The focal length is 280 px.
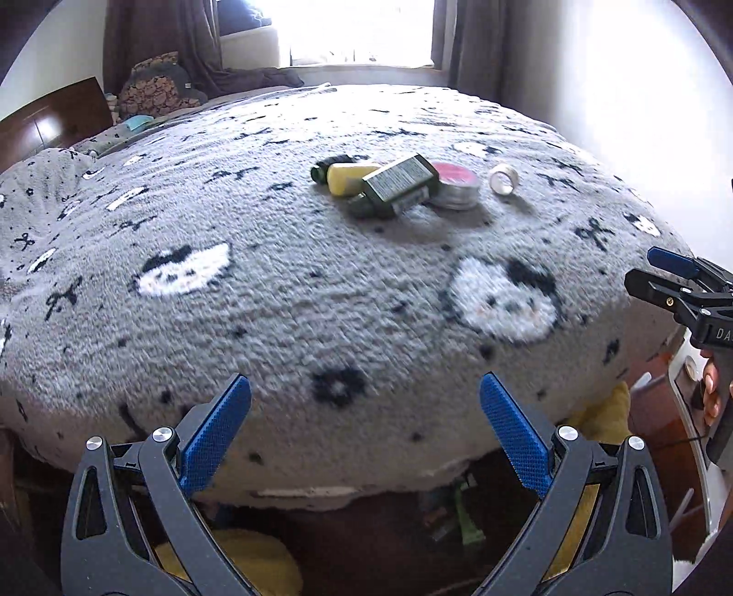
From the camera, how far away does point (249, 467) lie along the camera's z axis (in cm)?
14.6

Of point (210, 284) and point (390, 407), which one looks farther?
point (210, 284)

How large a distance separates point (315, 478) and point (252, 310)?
12.4 centimetres

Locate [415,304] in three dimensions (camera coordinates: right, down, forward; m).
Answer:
(0.030, 0.006, 0.177)

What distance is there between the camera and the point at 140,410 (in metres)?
0.129

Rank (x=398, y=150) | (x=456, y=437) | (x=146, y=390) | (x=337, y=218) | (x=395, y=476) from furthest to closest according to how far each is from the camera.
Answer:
(x=398, y=150)
(x=337, y=218)
(x=395, y=476)
(x=456, y=437)
(x=146, y=390)

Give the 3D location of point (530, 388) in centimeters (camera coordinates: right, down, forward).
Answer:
(11.6, 6.7, 16.9)

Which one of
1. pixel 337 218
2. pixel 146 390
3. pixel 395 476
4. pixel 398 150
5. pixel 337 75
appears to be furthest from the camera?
pixel 337 75

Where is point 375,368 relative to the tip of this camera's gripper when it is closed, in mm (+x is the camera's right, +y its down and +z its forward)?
(5, 6, 24)

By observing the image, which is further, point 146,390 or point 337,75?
point 337,75

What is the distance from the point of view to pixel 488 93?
1.362 meters

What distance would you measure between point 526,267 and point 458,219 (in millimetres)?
79

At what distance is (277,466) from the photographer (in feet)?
0.490

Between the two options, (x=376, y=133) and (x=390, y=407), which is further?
(x=376, y=133)

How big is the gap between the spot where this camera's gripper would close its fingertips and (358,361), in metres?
0.026

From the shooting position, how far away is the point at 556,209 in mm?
269

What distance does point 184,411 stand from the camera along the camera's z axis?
0.135 meters

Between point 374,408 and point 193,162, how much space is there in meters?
0.496

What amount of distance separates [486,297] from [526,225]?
0.389 feet

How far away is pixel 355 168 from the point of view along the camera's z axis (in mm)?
246

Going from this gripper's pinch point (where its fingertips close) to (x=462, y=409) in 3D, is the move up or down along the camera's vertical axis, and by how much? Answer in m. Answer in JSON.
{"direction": "down", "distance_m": 0.037}

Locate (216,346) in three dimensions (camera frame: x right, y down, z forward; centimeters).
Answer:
(-9.4, 3.2, 15.5)

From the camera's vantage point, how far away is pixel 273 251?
0.210 metres

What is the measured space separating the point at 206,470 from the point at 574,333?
23.6 centimetres

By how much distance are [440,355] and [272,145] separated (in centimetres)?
42.9

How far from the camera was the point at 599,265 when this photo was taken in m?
0.207

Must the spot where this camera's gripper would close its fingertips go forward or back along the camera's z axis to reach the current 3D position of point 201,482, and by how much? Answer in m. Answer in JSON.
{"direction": "back", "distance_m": 0.071}
